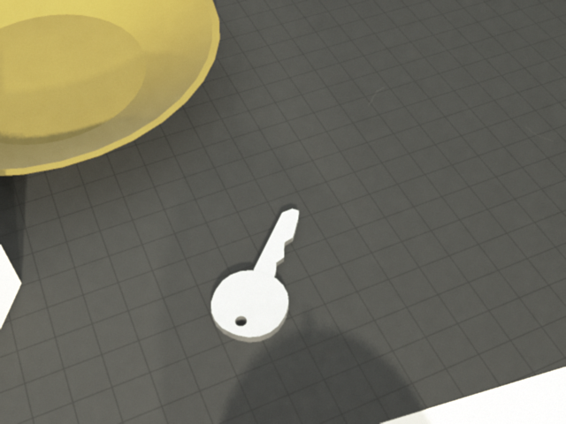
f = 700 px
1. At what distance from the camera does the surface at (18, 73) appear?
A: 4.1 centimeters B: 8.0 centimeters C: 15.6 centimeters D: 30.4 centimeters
D: 30.4 centimeters
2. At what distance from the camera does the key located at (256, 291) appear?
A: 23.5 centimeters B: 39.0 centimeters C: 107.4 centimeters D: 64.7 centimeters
A: 23.5 centimeters
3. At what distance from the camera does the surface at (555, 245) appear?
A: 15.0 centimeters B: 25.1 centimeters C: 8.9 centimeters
B: 25.1 centimeters
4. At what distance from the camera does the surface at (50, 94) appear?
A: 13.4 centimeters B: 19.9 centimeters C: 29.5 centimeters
C: 29.5 centimeters
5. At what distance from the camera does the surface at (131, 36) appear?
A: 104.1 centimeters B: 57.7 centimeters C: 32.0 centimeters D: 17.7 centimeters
C: 32.0 centimeters
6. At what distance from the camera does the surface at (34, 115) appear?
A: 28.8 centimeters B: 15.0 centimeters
A: 28.8 centimeters
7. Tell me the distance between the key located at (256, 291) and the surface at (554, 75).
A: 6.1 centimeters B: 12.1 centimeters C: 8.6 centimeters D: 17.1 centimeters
D: 17.1 centimeters
